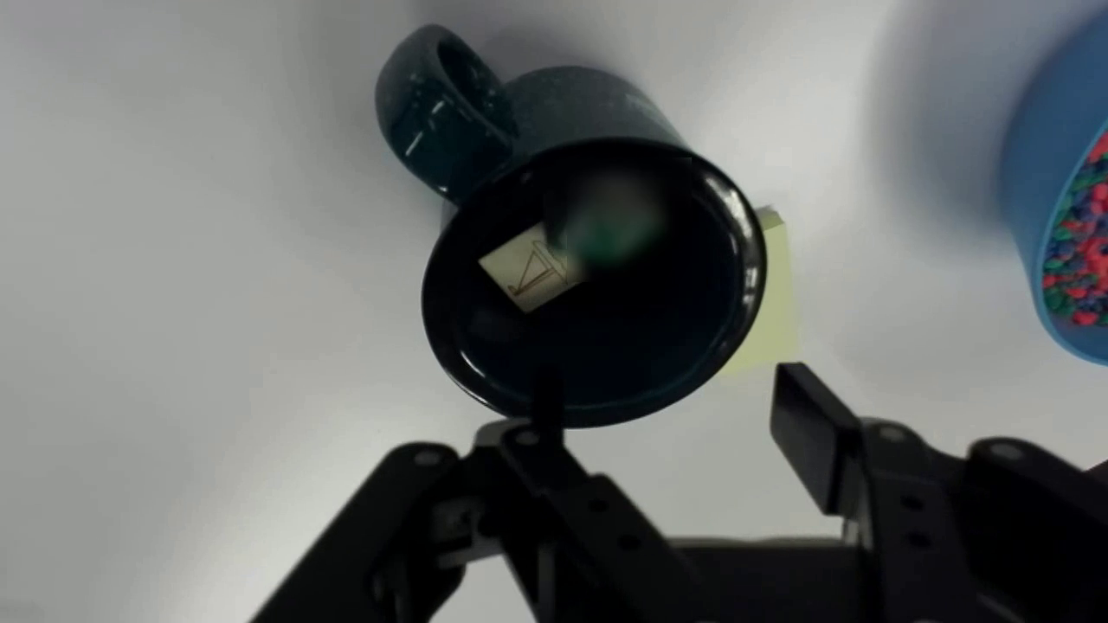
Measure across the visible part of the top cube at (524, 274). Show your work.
Physical size ≈ 2.5 cm
Edge pixels: (505, 292), (552, 249)
Apparent size = √((552 - 505)² + (292 - 249)²) = 64 px
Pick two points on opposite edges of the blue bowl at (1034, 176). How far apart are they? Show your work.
Physical size ≈ 11.9 cm
Edge pixels: (1053, 50), (1053, 337)
Apparent size = 337 - 50 = 287 px
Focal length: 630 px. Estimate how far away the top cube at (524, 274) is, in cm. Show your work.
Distance = focal length × physical size / apparent size = 630 × 2.5 / 64 = 24.6 cm
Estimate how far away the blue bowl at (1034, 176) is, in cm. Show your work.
Distance = focal length × physical size / apparent size = 630 × 11.9 / 287 = 26.1 cm
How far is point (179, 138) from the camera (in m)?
0.241
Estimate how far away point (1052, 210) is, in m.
0.222
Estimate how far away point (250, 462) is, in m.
0.350
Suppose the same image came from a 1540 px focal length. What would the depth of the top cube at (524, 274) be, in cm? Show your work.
Distance = focal length × physical size / apparent size = 1540 × 2.5 / 64 = 60.2 cm
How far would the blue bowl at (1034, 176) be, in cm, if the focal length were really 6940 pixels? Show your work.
Distance = focal length × physical size / apparent size = 6940 × 11.9 / 287 = 287.8 cm
